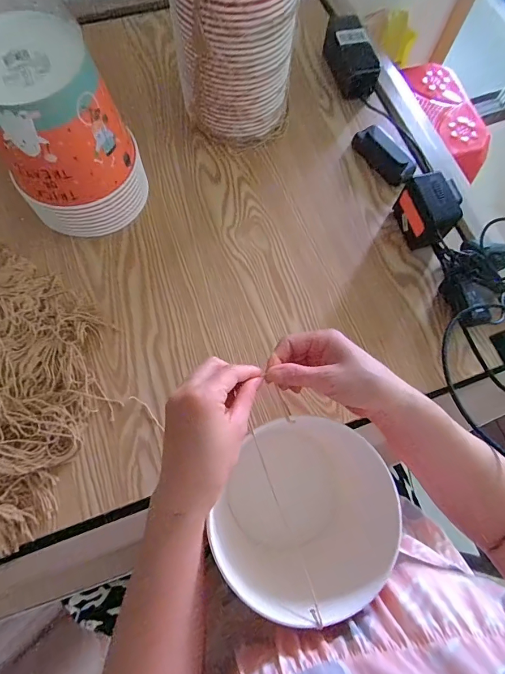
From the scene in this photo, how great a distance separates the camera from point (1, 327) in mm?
429

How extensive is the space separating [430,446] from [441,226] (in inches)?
11.84

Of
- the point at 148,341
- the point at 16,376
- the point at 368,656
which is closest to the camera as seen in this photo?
the point at 368,656

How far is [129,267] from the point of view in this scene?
1.702ft

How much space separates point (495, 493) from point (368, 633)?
0.539ft

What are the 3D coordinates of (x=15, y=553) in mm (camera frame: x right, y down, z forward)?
(-261, 239, 409)

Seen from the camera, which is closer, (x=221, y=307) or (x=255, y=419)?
(x=255, y=419)

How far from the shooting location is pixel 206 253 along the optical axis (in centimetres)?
53.2

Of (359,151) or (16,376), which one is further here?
(359,151)

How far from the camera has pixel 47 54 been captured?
386 millimetres

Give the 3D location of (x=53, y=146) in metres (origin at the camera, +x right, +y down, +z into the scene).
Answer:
(-0.212, -0.202, 0.395)

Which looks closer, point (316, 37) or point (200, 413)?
point (200, 413)

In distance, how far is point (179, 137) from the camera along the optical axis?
1.952 ft

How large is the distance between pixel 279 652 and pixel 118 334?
374 mm

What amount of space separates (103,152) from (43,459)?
360 millimetres

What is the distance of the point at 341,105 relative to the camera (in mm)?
628

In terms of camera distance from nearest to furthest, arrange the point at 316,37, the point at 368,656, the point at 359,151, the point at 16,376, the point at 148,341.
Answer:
the point at 368,656, the point at 16,376, the point at 148,341, the point at 359,151, the point at 316,37

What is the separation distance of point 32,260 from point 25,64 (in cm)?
22.6

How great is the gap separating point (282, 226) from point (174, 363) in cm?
25.5

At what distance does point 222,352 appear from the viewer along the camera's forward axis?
1.585 ft

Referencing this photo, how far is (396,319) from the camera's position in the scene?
504mm

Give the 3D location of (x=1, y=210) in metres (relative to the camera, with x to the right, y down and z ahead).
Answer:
(-0.366, -0.184, 0.540)

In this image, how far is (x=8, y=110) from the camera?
35.2 centimetres
